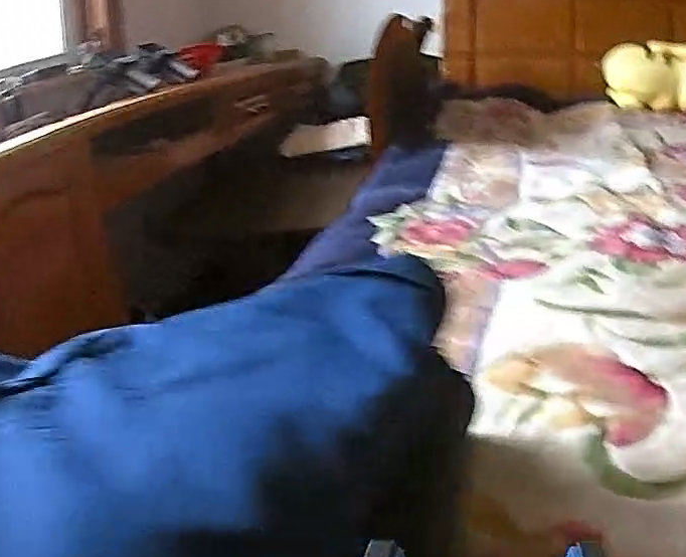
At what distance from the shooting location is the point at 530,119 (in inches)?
58.63

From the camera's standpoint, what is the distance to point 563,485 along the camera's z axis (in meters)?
0.372

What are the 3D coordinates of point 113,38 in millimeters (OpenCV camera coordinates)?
(-680, -702, 1616)

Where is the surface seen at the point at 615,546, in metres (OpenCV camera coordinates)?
(0.156, 0.154, 0.312)

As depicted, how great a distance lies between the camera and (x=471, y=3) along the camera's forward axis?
68.08 inches

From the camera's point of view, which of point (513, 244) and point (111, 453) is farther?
point (513, 244)

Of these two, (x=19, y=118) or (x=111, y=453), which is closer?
(x=111, y=453)

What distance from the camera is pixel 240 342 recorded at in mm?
269

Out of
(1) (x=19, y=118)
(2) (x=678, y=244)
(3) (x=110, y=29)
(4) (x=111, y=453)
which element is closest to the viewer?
(4) (x=111, y=453)

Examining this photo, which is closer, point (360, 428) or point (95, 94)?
point (360, 428)

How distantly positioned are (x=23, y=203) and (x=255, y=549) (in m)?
0.876

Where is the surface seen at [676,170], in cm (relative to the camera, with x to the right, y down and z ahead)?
(65.6, -24.7, 112.7)

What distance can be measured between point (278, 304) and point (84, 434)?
0.124 meters

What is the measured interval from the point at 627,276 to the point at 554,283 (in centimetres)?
8.8

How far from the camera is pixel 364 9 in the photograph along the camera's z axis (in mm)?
1927

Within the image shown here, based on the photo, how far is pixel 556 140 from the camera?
1.364m

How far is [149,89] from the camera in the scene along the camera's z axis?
1.400m

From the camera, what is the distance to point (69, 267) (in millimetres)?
980

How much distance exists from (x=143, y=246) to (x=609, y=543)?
3.790 feet

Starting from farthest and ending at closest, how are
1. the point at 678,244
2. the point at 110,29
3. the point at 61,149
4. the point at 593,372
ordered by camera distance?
the point at 110,29, the point at 61,149, the point at 678,244, the point at 593,372

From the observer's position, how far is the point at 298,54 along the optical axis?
2024mm

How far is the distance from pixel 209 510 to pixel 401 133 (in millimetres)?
1261

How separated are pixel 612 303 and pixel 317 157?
1.098m
